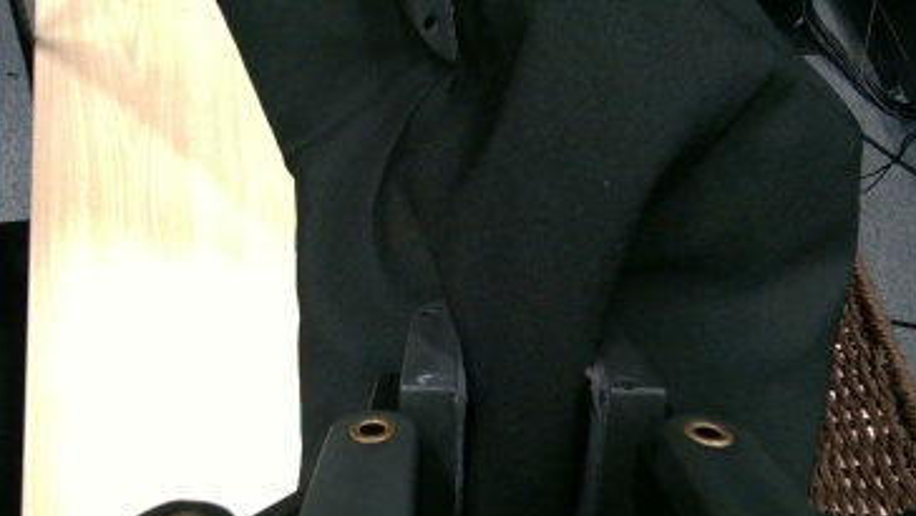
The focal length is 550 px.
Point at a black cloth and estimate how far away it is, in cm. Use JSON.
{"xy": [572, 169], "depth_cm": 7.9}
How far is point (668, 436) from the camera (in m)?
0.068
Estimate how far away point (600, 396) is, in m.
0.075
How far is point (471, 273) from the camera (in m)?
0.084
